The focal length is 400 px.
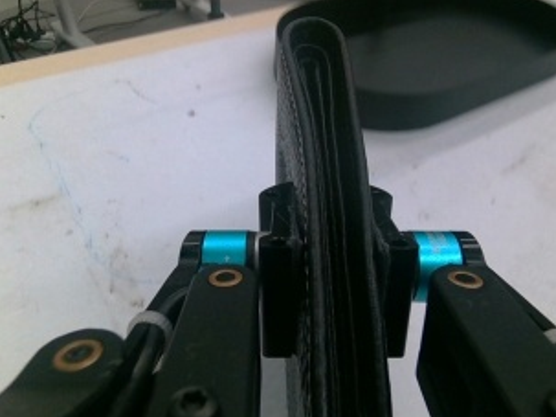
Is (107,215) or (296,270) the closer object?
(296,270)

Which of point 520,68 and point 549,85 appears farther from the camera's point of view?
point 549,85

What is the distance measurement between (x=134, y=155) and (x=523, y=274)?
0.732 ft

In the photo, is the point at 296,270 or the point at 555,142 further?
the point at 555,142

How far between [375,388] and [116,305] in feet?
0.45

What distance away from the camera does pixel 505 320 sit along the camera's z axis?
0.06 meters

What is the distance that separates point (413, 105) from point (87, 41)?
159.8 centimetres

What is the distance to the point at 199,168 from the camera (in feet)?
0.77

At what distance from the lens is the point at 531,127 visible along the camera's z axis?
11.16 inches

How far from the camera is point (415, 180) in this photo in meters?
0.24

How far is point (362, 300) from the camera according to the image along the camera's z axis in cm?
7.7

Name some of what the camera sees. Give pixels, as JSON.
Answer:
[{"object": "black wallet", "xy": [329, 166]}]

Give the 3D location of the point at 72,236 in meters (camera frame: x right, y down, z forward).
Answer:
(-0.101, 0.014, 0.197)

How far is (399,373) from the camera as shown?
159mm

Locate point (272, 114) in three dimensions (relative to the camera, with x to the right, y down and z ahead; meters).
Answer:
(-0.004, -0.065, 0.276)

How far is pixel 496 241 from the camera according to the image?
0.21 meters

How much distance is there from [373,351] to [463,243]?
0.03 metres

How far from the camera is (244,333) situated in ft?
0.20
